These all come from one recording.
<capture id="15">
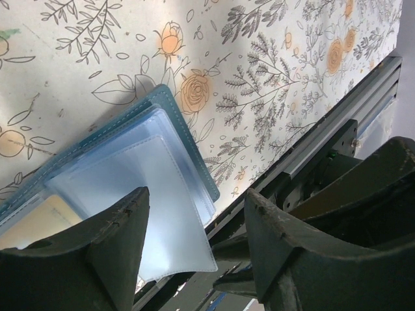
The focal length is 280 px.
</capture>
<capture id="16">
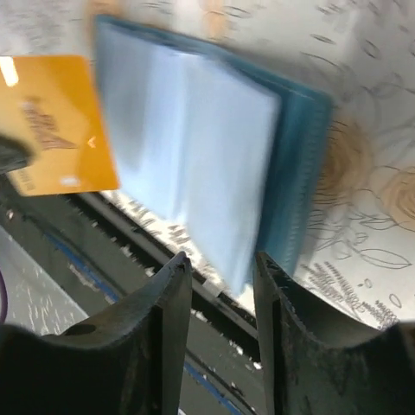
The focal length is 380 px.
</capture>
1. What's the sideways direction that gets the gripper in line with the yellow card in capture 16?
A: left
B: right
A
